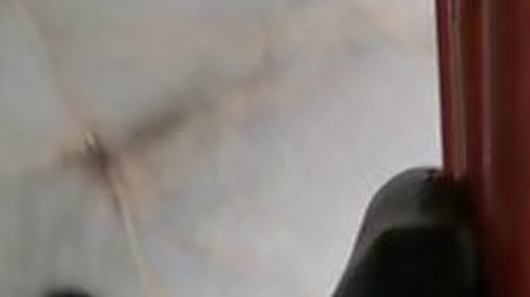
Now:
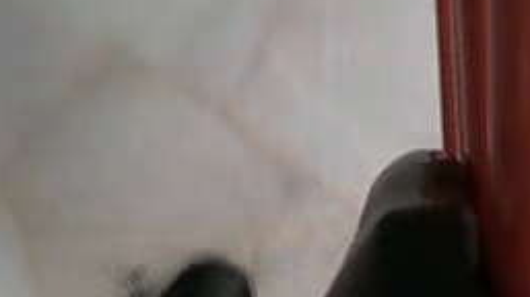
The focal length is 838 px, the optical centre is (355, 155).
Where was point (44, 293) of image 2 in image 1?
[68, 90]
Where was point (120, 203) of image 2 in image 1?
[136, 3]
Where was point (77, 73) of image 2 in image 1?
out of view
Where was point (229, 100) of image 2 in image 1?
out of view
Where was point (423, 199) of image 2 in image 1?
on the gripper
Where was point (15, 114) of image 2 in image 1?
out of view
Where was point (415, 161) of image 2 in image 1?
on the gripper
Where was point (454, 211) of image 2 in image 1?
on the gripper
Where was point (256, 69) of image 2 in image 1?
out of view
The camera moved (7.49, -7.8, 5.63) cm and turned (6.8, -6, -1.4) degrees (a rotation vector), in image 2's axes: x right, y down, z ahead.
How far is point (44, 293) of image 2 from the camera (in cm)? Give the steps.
Same point in image 1: (68, 90)
Lens distortion: small
Without the rotation = (68, 90) rotated by (-6.8, 6, 1.4) degrees = (164, 184)
Disparity in x = 164 - 44 = 120 px
Pixels from centre = 164 - 355 = -191 px
Depth = (focal length * move right - pixels from centre * move ahead) / disparity = (838 * 7.49 - (-191) * 5.63) / 120 = (6276.62 - (-1075.33)) / 120 = 7351.95 / 120 = 61.3 cm
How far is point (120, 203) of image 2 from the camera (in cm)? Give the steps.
Same point in image 1: (136, 3)
Lens distortion: small
Without the rotation = (136, 3) rotated by (-6.8, 6, 1.4) degrees = (233, 102)
Disparity in x = 233 - 120 = 113 px
Pixels from centre = 233 - 355 = -122 px
Depth = (focal length * move right - pixels from centre * move ahead) / disparity = (838 * 7.49 - (-122) * 5.63) / 113 = (6276.62 - (-686.86)) / 113 = 6963.48 / 113 = 61.6 cm
